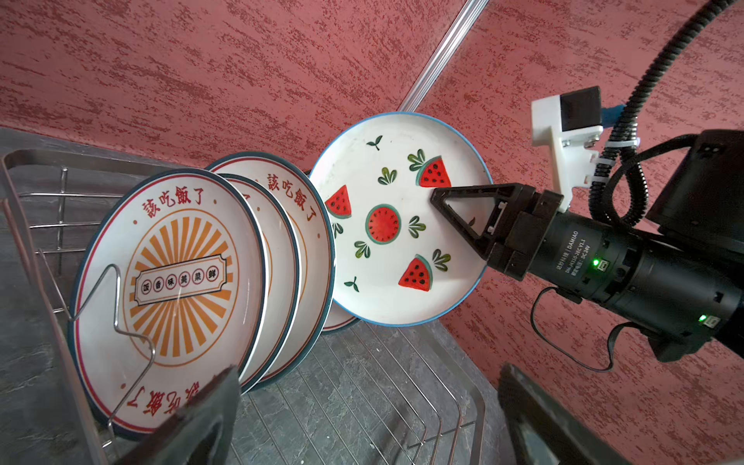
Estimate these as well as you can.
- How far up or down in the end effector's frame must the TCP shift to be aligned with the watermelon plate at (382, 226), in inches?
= 1.3 down
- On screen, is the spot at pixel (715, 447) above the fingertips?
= no
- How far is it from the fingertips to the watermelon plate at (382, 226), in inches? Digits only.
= 7.6
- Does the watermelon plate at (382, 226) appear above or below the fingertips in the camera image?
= above
